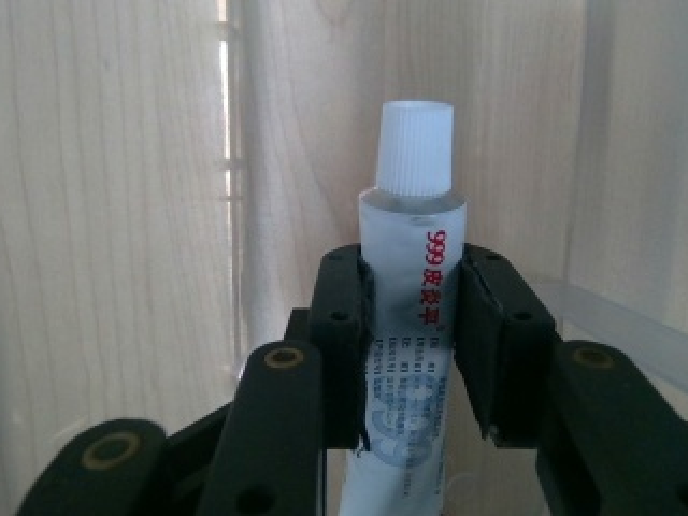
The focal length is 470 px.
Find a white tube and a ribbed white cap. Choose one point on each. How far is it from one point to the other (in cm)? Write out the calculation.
White tube: at (411, 323), depth ≈ 9.3 cm
Ribbed white cap: at (416, 147), depth ≈ 8.9 cm
Gap across the image ≈ 3.4 cm
Depth gap = 9.3 - 8.9 = 0.4 cm
Total distance = sqrt(gap across the image^2 + depth gap^2) = sqrt(3.4^2 + 0.4^2) = 3.4 cm
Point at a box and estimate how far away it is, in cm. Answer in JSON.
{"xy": [661, 347], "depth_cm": 14.5}
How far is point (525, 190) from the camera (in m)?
0.134
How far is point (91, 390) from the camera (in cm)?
13.4
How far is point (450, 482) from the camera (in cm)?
15.0
